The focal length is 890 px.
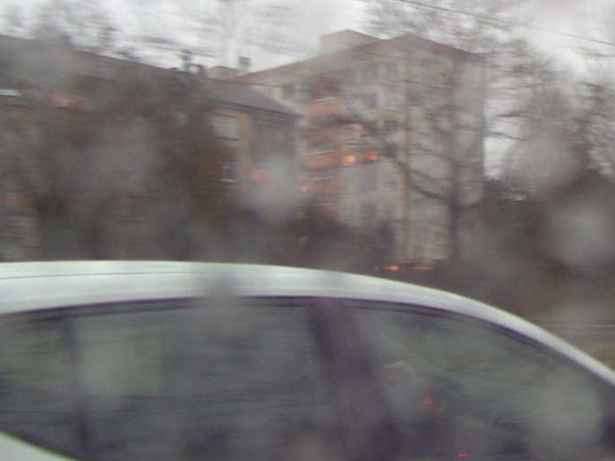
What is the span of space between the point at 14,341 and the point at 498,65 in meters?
5.59

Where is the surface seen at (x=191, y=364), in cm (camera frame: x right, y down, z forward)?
(-27, 31, 215)

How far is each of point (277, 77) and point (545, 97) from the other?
9.87 metres

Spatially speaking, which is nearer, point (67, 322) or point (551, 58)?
point (67, 322)

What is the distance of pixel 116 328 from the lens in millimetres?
2126

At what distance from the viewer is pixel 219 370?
2.14 meters

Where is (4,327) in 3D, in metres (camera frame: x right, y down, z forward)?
(-0.66, 0.21, 2.03)

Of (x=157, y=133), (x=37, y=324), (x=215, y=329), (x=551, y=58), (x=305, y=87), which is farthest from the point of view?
(x=157, y=133)

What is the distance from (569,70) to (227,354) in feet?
17.6

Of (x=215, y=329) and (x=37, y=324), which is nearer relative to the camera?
(x=37, y=324)

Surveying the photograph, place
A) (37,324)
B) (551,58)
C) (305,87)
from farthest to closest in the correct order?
(305,87) > (551,58) > (37,324)

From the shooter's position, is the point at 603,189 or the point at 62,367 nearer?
the point at 62,367

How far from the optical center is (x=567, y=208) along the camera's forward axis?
36601 millimetres

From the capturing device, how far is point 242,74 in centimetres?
1584

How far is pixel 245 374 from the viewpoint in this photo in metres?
2.24

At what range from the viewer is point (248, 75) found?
51.9ft

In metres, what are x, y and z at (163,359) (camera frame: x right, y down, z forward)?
(-0.34, 0.30, 2.15)

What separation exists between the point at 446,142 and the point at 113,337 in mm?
32621

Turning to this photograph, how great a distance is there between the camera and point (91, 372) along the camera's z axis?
2.21 m

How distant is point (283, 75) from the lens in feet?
53.4

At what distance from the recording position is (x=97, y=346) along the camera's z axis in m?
2.09

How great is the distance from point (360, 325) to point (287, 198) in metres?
31.8

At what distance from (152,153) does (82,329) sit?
106ft
